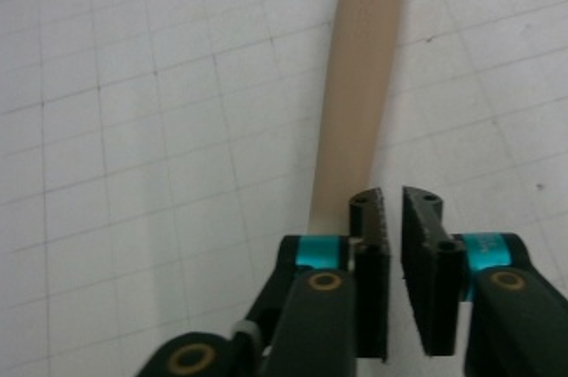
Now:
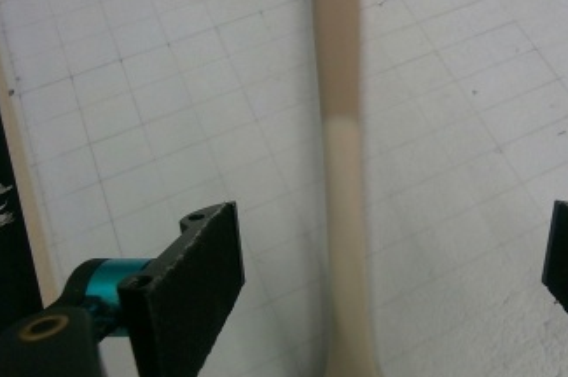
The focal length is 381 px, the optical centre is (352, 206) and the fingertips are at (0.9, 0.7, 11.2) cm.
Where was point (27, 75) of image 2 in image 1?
out of view
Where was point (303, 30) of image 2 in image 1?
[317, 70]
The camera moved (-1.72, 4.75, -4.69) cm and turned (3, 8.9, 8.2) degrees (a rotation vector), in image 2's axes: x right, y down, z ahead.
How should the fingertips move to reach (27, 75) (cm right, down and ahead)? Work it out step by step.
Match in image 1: out of view, so can't triangulate
Estimated depth ≈ 17.8 cm
Right of the camera ≈ -15.4 cm
Down from the camera ≈ -6.2 cm
From the fingertips = (right, down, depth) - fingertips = (-15.4, -6.2, 17.8) - (0.9, 0.7, 11.2) = (-16.3, -6.9, 6.6) cm
If I closed now, would that point be between the fingertips? no
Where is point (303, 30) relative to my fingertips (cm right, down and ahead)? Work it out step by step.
Match in image 1: (317, 70)
Lens distortion: small
Corrected for the turn = (317, 70) rotated by (-3, -8.9, -8.2) degrees = (239, 99)
Shift in y = 99 - 30 = 69 px
Pixels from centre = 99 - 206 = -107 px
Depth = (focal length · move down - pixels from centre · move ahead) / shift = (381 · 4.75 - (-107) · (-4.69)) / 69 = (1809.75 - 501.83) / 69 = 1307.92 / 69 = 19.0 cm
Right of the camera = (x - centre x) · depth / focal length = (303 - 352) · 19.0 / 381 = -2.4 cm
Down from the camera = (y - centre y) · depth / focal length = (30 - 206) · 19.0 / 381 = -8.8 cm
From the fingertips = (right, down, depth) - fingertips = (-2.4, -8.8, 19.0) - (0.9, 0.7, 11.2) = (-3.3, -9.5, 7.8) cm
If I closed now, would that point be between the fingertips? no
